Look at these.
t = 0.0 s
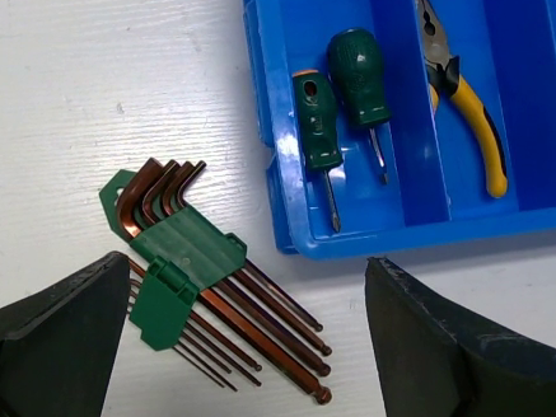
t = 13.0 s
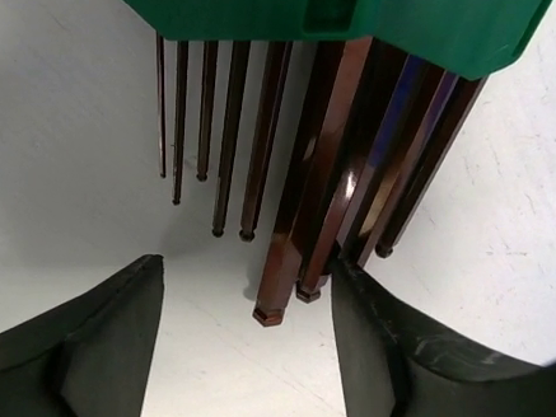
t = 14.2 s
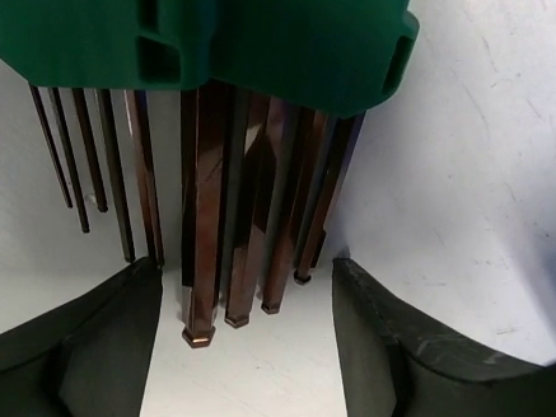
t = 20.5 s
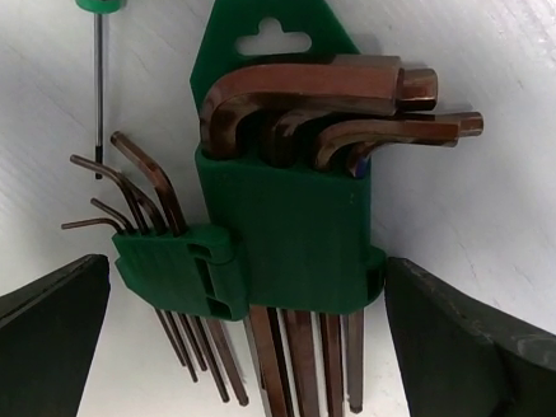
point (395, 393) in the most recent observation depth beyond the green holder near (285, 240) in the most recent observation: 2.3 inches
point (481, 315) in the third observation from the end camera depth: 7.2 inches
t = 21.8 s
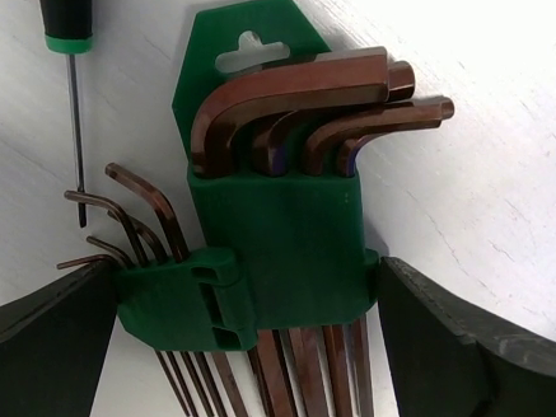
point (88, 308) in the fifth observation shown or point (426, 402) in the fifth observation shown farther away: point (88, 308) in the fifth observation shown
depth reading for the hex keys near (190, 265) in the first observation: 11.6 inches
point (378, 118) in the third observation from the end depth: 4.5 inches
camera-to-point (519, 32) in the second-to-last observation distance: 4.1 inches
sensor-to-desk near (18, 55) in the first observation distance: 11.9 inches
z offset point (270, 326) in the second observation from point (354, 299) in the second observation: 2.4 inches
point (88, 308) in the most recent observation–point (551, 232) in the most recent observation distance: 5.1 inches
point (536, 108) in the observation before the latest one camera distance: 4.5 inches
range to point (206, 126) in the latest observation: 4.5 inches
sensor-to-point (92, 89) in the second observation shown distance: 4.4 inches
